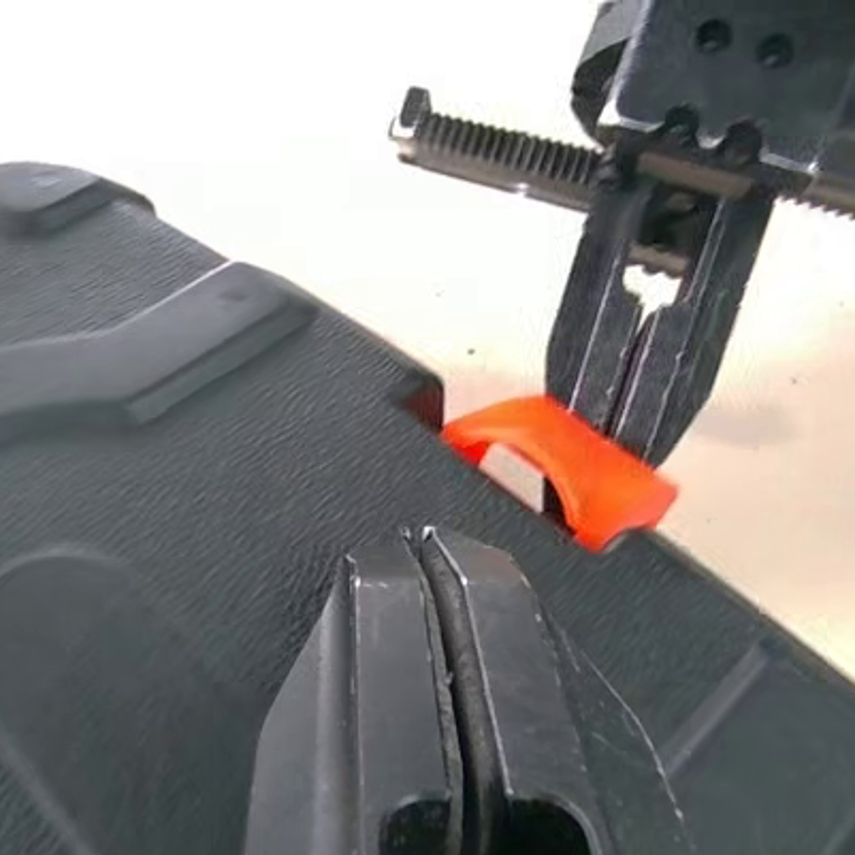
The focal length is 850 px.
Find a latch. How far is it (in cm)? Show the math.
Pixel: (546, 453)
Opposite edges: (487, 407), (645, 527)
Size in the image = sqrt((645 - 487)^2 + (527 - 407)^2) = 198 px
True size: about 3.1 cm
Depth = focal length * true size / size in the image = 850 * 3.1 / 198 = 13.3 cm
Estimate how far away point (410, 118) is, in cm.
17.2
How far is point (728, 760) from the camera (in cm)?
10.3
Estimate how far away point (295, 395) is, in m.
0.137
